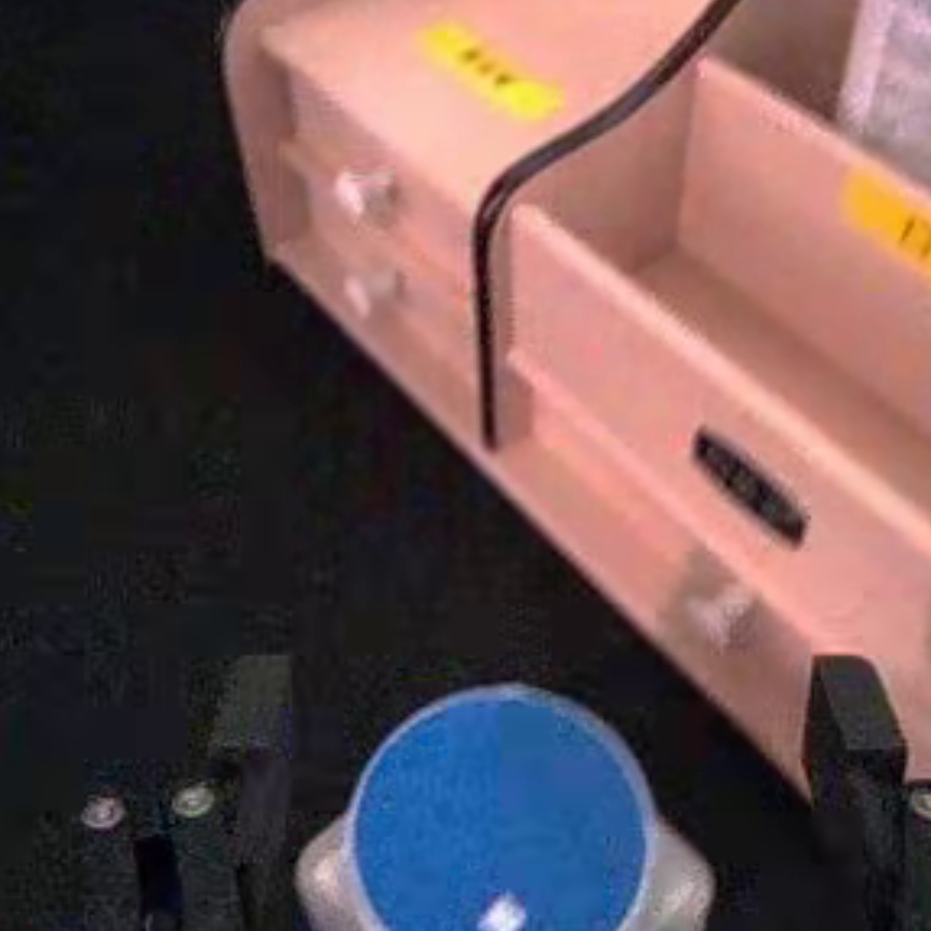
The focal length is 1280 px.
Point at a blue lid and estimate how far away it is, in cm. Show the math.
Pixel: (504, 802)
Edges: (354, 835), (648, 811)
Size in the image = √((648 − 354)² + (835 − 811)²) = 295 px
Actual size ≈ 5.2 cm
Depth = focal length × actual size ÷ size in the image = 1280 × 5.2 ÷ 295 = 22.6 cm
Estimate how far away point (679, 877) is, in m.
0.236
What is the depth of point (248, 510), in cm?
33.9
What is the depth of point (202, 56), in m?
0.491
